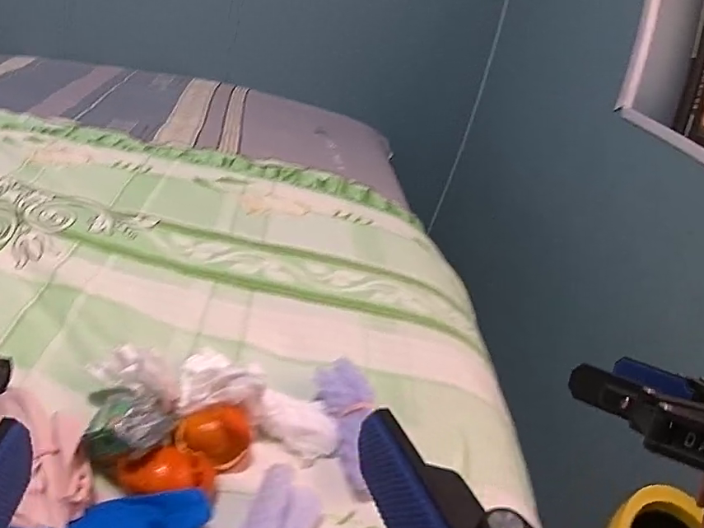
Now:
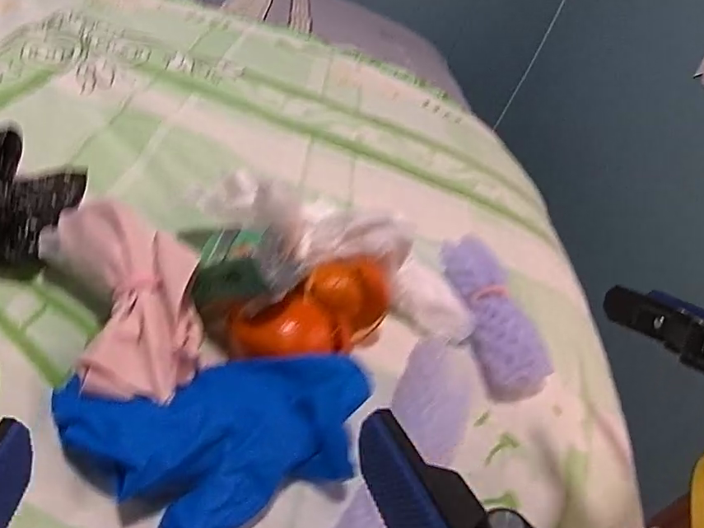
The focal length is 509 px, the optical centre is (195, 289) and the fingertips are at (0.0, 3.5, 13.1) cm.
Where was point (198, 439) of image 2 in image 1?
out of view
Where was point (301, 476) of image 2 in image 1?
out of view
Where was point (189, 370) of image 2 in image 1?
[79, 509]
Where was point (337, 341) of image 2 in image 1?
[197, 477]
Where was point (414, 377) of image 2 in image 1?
[266, 497]
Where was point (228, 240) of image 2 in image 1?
[109, 409]
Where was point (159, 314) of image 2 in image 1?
[56, 473]
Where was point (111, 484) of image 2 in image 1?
out of view
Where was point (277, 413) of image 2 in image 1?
out of view
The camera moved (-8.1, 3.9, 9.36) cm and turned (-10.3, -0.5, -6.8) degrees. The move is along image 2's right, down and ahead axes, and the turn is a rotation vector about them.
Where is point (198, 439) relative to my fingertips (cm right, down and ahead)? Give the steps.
In image 1: out of view, so can't triangulate
Depth ~ 19.2 cm
Right of the camera = (x - centre x) * depth / focal length = (198 - 195) * 19.2 / 509 = 0.1 cm
Down from the camera = (y - centre y) * depth / focal length = (439 - 289) * 19.2 / 509 = 5.7 cm
From the fingertips = (right, down, depth) - fingertips = (0.1, 5.7, 19.2) - (0.0, 3.5, 13.1) = (0.1, 2.2, 6.1) cm
Between the fingers? no
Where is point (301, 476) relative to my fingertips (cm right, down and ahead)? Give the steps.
In image 1: out of view, so can't triangulate
Depth ~ 21.5 cm
Right of the camera ~ 4.8 cm
Down from the camera ~ 8.4 cm
From the fingertips = (right, down, depth) - fingertips = (4.8, 8.4, 21.5) - (0.0, 3.5, 13.1) = (4.8, 4.9, 8.4) cm
Between the fingers? no
